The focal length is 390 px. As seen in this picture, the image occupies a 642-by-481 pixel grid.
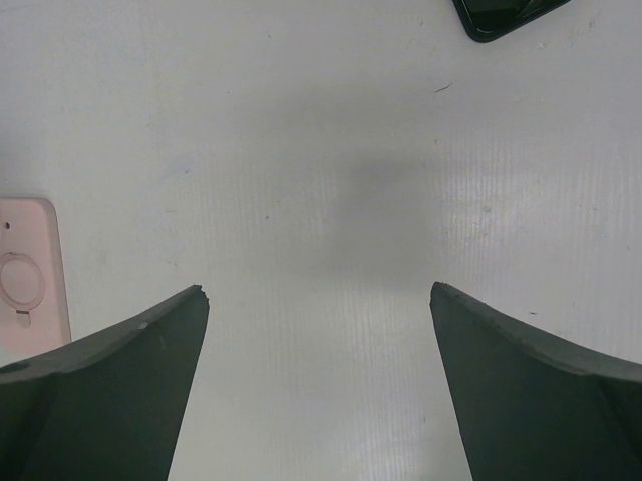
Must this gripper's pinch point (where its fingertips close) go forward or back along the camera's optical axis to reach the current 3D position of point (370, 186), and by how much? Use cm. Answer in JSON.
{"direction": "forward", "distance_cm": 14.4}

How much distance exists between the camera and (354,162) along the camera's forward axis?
29.2 cm

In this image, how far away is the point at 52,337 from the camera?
37.7 cm

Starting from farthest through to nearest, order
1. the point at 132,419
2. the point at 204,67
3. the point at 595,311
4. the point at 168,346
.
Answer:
the point at 204,67, the point at 595,311, the point at 168,346, the point at 132,419

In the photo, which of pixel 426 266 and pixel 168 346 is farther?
pixel 426 266

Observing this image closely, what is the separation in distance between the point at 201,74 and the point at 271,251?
0.486ft

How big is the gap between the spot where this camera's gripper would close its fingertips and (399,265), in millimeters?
162

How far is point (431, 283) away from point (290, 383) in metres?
0.15

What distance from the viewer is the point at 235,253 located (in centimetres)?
32.4

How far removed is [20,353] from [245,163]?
30.5 cm

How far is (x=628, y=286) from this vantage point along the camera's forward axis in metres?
0.27

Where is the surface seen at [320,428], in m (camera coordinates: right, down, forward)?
(-0.001, 0.158, 0.337)

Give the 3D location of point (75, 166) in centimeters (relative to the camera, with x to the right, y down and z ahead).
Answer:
(-21.5, -6.9, 33.9)

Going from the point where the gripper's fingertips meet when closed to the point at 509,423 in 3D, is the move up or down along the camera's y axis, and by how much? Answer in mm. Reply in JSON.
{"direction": "down", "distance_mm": 23}

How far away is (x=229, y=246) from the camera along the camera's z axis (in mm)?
324

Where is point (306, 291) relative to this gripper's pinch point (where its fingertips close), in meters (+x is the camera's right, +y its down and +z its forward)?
(-0.011, 0.019, 0.168)

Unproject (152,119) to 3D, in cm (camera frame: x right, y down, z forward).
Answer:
(-13.8, -10.3, 31.7)

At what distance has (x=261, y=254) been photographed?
320 millimetres

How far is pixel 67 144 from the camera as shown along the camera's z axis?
1.105 feet

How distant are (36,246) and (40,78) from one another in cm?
14.8

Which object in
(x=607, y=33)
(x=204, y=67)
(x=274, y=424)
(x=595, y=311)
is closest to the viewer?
(x=607, y=33)

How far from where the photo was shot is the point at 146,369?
0.10 metres

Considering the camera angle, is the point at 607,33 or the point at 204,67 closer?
the point at 607,33

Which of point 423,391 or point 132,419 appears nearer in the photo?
point 132,419

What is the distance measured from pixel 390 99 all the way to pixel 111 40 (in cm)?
22.9

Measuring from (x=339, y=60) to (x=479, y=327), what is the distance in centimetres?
23.9

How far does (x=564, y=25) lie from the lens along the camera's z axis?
9.90 inches
